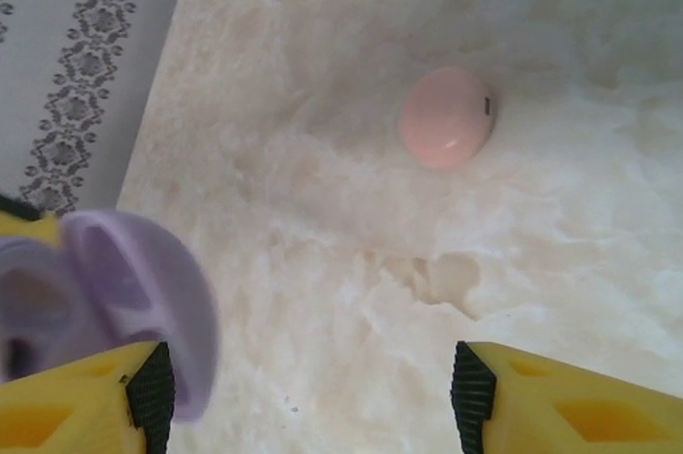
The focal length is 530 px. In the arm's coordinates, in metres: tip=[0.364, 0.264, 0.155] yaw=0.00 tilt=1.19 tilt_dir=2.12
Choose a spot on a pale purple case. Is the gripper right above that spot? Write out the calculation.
Pale purple case: at (15, 307)
Going straight down, the gripper lands at: (656, 395)
Offset right in the picture ≈ -0.028 m
Offset up in the picture ≈ 0.009 m
Picture right, in the arm's axes = (cos(yaw), sin(yaw)) = (cos(0.00), sin(0.00)) = (1.000, 0.000)
Picture up, in the arm's axes = (-sin(yaw), cos(yaw)) = (0.000, 1.000)
Move = offset right × picture right + offset up × picture up = -0.028 × (1.000, 0.000) + 0.009 × (0.000, 1.000) = (-0.028, 0.009) m
Goal = tip + move = (0.364, 0.264) + (-0.028, 0.009) = (0.336, 0.273) m
Length of the move = √((-0.028)² + 0.009²) = 0.029 m
Lined up (within 0.02 m)? 0.029 ≥ 0.02, so no
